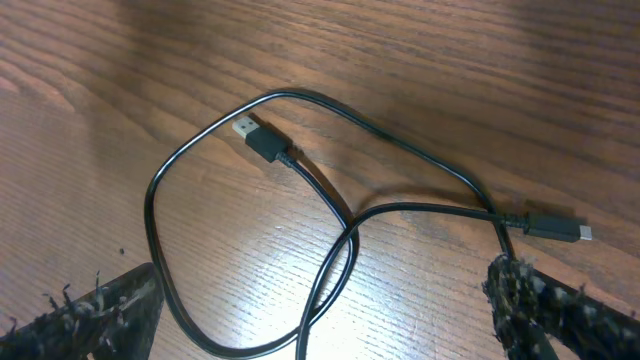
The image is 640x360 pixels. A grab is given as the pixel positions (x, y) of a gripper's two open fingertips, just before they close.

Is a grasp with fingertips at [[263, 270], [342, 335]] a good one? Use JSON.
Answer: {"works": false, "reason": "slips"}

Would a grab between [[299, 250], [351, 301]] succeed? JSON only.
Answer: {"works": true}

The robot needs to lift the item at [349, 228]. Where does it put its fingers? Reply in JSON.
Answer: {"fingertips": [[312, 241], [354, 273]]}

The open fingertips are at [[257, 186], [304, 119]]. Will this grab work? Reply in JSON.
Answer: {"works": true}

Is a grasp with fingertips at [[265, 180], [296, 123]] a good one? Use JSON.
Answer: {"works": true}

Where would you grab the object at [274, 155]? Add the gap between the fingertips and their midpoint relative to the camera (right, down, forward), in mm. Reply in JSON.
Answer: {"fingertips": [[249, 184], [292, 105]], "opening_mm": 53, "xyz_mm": [-27, -19, 191]}

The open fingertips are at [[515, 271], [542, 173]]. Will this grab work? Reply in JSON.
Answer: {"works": true}

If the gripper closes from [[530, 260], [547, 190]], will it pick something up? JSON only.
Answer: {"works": true}

